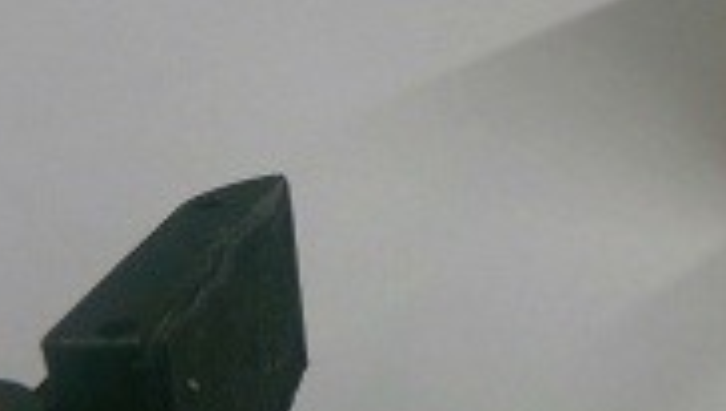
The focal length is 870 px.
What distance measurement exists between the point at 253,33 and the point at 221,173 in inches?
2.43

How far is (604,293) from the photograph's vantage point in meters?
0.190

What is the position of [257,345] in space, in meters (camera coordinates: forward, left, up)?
(0.096, 0.011, -0.015)

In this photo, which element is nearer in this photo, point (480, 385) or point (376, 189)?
point (480, 385)

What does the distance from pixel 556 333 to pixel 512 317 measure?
1.0 centimetres

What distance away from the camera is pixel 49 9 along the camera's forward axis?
275mm

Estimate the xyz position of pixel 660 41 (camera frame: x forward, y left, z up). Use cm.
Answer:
(26.5, -9.3, 5.2)

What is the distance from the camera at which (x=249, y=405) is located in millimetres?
94

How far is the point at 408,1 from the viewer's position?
281 mm

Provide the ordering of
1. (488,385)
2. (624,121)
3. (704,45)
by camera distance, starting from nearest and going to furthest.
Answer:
(488,385) < (624,121) < (704,45)

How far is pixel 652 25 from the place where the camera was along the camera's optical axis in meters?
0.272

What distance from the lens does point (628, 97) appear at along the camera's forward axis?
0.244 meters

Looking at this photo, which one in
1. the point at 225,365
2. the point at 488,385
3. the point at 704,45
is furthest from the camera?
the point at 704,45

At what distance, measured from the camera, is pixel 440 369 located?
0.577ft

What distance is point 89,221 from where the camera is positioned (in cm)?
21.0

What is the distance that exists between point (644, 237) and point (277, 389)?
129mm

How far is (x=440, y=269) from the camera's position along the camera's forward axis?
197 mm

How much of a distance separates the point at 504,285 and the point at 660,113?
0.082 meters

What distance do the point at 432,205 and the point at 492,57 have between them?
0.067m

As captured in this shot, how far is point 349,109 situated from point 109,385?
0.554 ft

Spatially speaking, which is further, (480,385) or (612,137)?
(612,137)

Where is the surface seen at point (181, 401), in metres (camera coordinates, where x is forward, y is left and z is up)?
(0.079, 0.016, -0.017)

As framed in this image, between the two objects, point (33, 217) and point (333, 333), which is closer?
point (333, 333)
